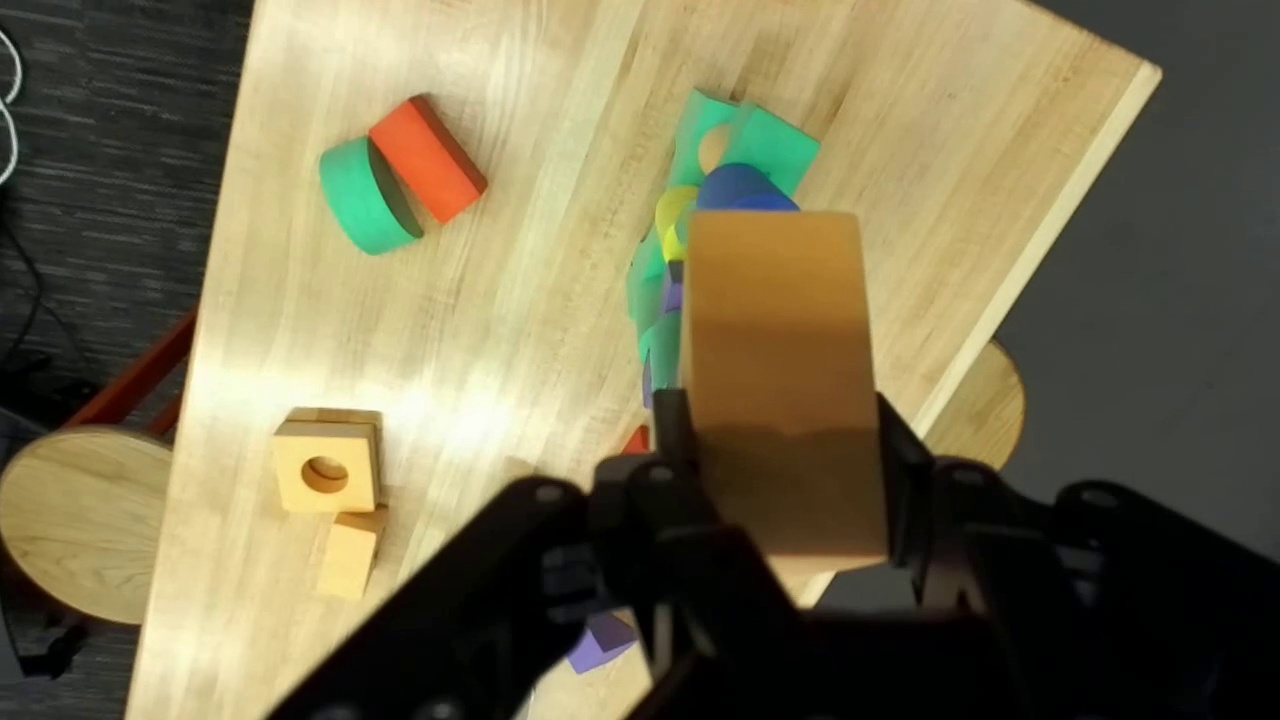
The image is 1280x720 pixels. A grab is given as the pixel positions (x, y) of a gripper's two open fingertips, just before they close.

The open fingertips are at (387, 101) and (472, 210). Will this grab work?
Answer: Yes

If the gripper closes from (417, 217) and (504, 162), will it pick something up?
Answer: Yes

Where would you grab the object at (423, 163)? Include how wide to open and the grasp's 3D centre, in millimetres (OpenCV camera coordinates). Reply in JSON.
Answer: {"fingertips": [[387, 102], [475, 206]], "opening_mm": 89, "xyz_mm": [-145, -142, 512]}

